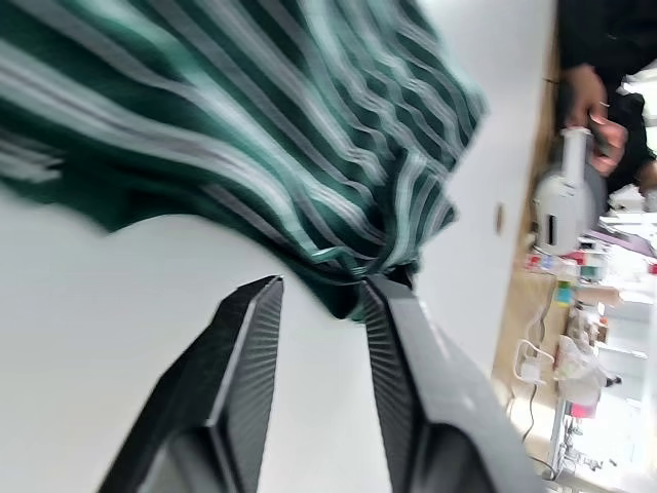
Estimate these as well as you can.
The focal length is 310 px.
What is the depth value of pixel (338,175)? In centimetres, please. Approx. 17.6 centimetres
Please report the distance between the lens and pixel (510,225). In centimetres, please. Approx. 47.4 centimetres
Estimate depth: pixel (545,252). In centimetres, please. Approx. 63.2 centimetres
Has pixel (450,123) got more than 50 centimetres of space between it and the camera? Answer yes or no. No
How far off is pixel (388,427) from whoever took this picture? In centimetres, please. Approx. 6.7 centimetres
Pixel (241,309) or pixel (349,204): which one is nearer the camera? Pixel (241,309)
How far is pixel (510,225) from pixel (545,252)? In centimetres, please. Approx. 23.1 centimetres
